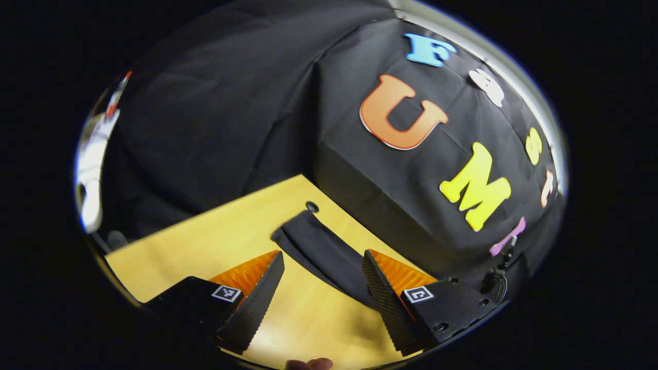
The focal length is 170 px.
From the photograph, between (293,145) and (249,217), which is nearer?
(249,217)

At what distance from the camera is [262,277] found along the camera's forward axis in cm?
8.9

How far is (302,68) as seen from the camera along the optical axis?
1.606 feet

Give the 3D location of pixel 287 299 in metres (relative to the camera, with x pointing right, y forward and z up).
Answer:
(-0.076, 0.234, -0.237)

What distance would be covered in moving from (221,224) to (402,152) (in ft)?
2.019

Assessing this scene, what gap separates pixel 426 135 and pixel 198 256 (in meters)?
0.771

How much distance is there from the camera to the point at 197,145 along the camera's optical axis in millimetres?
460

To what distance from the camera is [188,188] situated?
1.831 ft

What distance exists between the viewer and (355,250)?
1.666 feet

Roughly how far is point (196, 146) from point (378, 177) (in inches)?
28.33

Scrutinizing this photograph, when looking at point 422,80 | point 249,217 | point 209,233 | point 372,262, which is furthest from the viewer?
point 422,80

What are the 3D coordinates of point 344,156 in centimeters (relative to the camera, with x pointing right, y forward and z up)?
(6.2, 61.4, 13.6)

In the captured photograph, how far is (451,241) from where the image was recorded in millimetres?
545

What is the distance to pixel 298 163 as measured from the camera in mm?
688

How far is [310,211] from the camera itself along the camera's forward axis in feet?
1.576

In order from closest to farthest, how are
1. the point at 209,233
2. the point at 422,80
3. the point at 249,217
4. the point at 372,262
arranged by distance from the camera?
1. the point at 372,262
2. the point at 209,233
3. the point at 249,217
4. the point at 422,80

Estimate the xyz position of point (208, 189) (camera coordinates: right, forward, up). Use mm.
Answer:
(-566, 629, -6)

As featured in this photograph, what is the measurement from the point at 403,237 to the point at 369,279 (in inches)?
23.85

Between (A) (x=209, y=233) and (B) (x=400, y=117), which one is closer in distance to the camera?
(A) (x=209, y=233)

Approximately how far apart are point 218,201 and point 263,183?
0.267 m

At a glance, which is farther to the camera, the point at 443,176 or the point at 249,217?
the point at 443,176

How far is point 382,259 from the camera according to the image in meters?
0.118

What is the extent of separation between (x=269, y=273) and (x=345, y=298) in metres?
0.312
